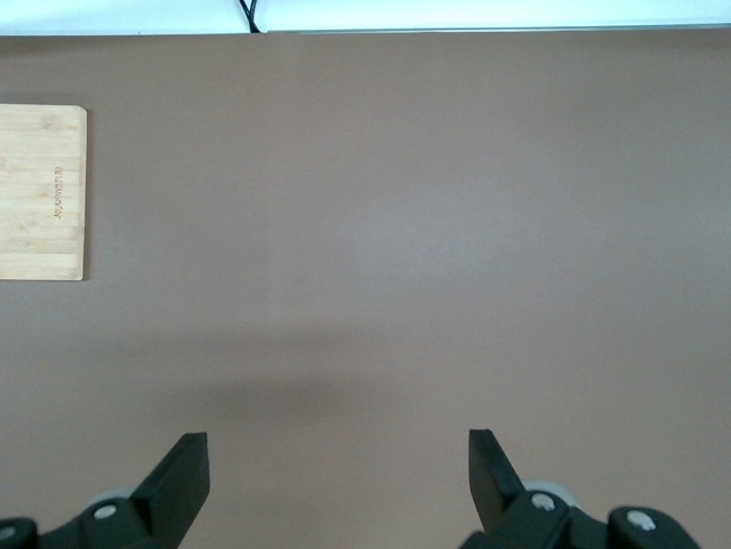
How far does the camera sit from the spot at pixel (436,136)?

61.4cm.

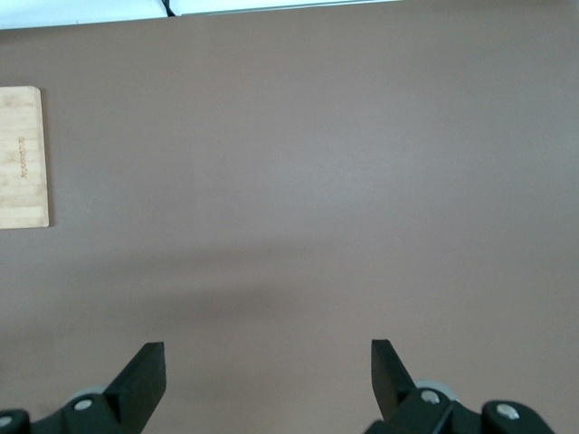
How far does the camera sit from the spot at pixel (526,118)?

59.9cm.

